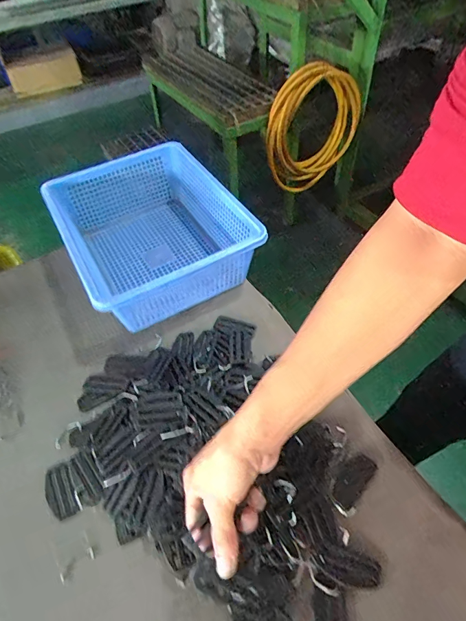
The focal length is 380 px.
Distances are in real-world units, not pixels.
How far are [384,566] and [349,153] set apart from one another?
1.416 meters

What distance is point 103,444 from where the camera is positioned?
0.433 metres

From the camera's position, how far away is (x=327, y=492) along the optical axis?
0.397m

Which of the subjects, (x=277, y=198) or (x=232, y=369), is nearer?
(x=232, y=369)

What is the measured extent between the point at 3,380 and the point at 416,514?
50.6 centimetres

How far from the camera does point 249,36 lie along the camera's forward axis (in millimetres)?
2389

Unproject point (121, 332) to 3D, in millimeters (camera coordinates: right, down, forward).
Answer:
(-159, 31, 548)

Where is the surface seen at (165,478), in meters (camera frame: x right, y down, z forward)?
(-0.069, 0.174, 0.398)

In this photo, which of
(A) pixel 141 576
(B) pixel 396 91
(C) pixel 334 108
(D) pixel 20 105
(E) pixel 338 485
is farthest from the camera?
(D) pixel 20 105

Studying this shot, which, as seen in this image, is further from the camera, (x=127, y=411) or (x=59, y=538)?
(x=127, y=411)

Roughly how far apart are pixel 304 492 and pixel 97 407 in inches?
10.13

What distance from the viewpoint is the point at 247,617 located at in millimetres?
336

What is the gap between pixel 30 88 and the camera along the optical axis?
2.054 m

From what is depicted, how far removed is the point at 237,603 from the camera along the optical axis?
341 mm

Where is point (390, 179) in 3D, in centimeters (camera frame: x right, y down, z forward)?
(64.8, -53.8, 158.0)

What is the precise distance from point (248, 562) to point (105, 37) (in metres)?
2.548

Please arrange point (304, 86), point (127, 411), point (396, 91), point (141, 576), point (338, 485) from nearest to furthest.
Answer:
point (141, 576), point (338, 485), point (127, 411), point (304, 86), point (396, 91)

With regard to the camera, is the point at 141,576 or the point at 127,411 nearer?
the point at 141,576

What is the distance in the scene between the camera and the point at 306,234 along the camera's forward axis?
62.20 inches

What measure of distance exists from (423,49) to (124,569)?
5.809 feet

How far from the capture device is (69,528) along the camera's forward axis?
388mm

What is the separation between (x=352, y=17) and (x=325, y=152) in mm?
404

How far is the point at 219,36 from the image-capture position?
2200 millimetres
